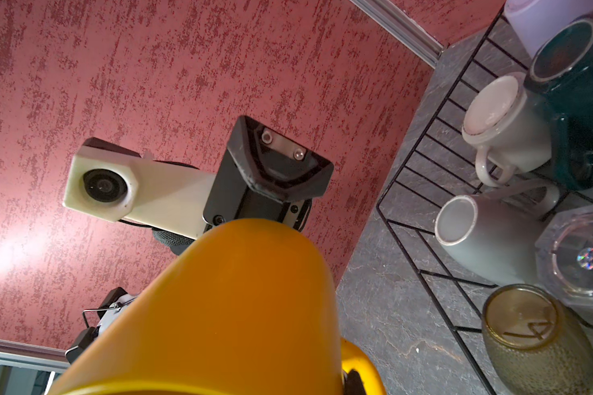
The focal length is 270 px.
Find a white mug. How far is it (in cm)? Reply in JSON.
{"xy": [485, 234], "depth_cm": 25.5}
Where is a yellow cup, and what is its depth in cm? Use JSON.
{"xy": [212, 371], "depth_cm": 5.7}
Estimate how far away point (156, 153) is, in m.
0.607
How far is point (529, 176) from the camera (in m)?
0.356
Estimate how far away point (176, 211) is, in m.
0.188
